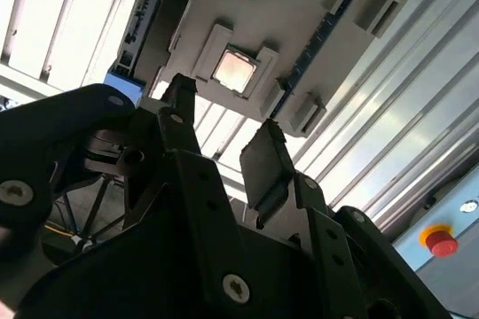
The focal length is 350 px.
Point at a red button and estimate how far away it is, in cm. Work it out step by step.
Position in the image: (442, 244)
Edges: (435, 231), (448, 255)
Size in the image = √((448 - 435)² + (255 - 231)²) = 27 px
Physical size ≈ 2.9 cm
Distance from the camera = focal length × physical size / size in the image = 350 × 2.9 / 27 = 37.6 cm
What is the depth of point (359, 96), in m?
0.356
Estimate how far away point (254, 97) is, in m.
0.341
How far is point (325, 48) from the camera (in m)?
0.322
